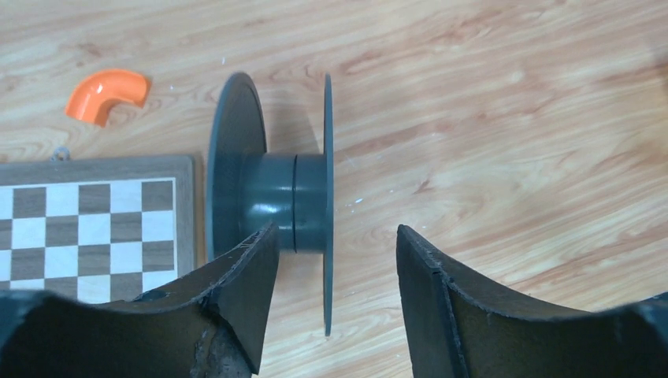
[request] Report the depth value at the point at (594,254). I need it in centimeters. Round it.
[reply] 39cm
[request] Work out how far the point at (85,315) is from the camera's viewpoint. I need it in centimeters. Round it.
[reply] 4cm
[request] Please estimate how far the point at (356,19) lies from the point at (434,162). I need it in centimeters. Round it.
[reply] 19cm
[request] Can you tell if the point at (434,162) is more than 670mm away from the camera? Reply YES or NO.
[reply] NO
